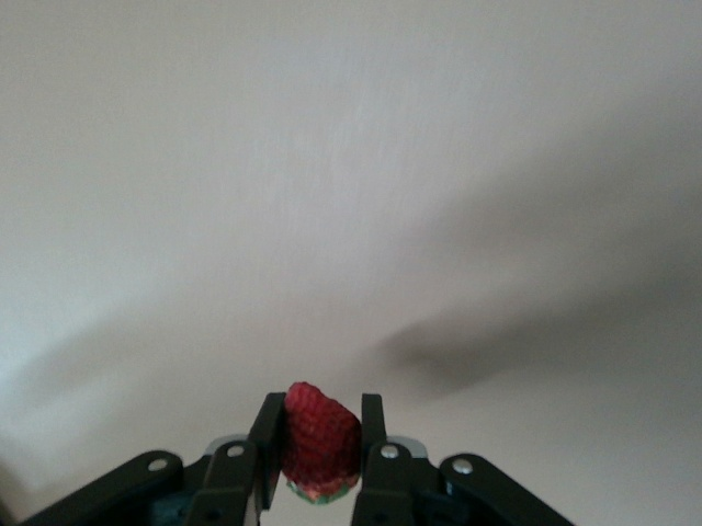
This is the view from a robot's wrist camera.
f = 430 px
From the camera's point of view, which is nearer: the strawberry seen at (318, 437) or the point at (582, 254)?
A) the point at (582, 254) B) the strawberry seen at (318, 437)
B
From the camera's point of view, which is nearer: the point at (600, 382) or the point at (166, 499)?
A) the point at (166, 499) B) the point at (600, 382)
A
From the camera's point of view, which is nearer: the point at (112, 72) or the point at (580, 71)?
A) the point at (580, 71) B) the point at (112, 72)
A
Does the point at (539, 105) lie beyond 0.082 m of the camera?
A) No B) Yes
B
